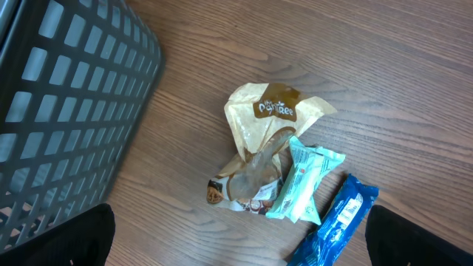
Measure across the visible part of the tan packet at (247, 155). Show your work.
True size: about 18.6 cm
Edge pixels: (214, 204), (293, 89)
Size in the image = sqrt((293 - 214)^2 + (204 - 89)^2) = 140 px
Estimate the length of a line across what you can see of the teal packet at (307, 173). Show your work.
True size: about 11.1 cm
Edge pixels: (291, 219), (317, 147)
Size in the image = sqrt((317 - 291)^2 + (219 - 147)^2) = 77 px
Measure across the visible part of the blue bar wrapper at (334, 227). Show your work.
True size: about 4.4 cm
Edge pixels: (323, 220), (350, 238)
Size in the image = sqrt((350 - 323)^2 + (238 - 220)^2) = 32 px
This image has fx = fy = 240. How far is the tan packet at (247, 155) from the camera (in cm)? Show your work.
Depth = focal length * true size / size in the image = 240 * 18.6 / 140 = 31.9 cm
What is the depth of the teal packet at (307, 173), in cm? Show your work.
Depth = focal length * true size / size in the image = 240 * 11.1 / 77 = 34.6 cm
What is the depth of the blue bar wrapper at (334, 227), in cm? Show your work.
Depth = focal length * true size / size in the image = 240 * 4.4 / 32 = 33.0 cm
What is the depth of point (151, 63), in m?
0.35
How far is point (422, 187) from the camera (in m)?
0.35
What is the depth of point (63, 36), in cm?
18.9
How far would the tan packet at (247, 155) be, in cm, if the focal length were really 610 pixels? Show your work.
Depth = focal length * true size / size in the image = 610 * 18.6 / 140 = 81.0 cm
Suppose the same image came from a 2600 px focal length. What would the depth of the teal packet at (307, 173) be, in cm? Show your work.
Depth = focal length * true size / size in the image = 2600 * 11.1 / 77 = 374.8 cm
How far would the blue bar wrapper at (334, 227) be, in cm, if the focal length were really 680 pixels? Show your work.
Depth = focal length * true size / size in the image = 680 * 4.4 / 32 = 93.5 cm
